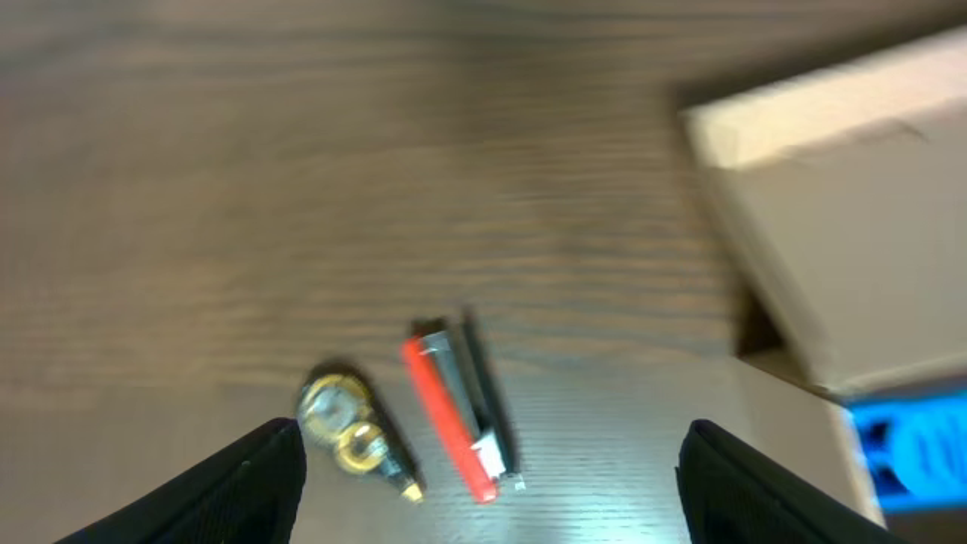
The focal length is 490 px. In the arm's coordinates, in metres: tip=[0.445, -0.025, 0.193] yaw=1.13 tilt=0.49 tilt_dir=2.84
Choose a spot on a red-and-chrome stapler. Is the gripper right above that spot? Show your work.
Red-and-chrome stapler: pixel (444, 355)
Where the gripper would land: (509, 337)
Gap right in the picture ≈ -0.037 m
Gap up in the picture ≈ -0.010 m
Picture right, in the arm's axes = (cos(yaw), sin(yaw)) = (cos(1.13), sin(1.13)) = (0.427, 0.904)
Picture up, in the arm's axes = (-sin(yaw), cos(yaw)) = (-0.904, 0.427)
Move = gap right × picture right + gap up × picture up = -0.037 × (0.427, 0.904) + (-0.010) × (-0.904, 0.427) = (-0.007, -0.038) m
New position = tip + move = (0.445, -0.025) + (-0.007, -0.038) = (0.438, -0.063) m
Distance to move = √((-0.007)² + (-0.038)²) = 0.039 m
Lined up (within 0.02 m)? 0.039 ≥ 0.02, so no
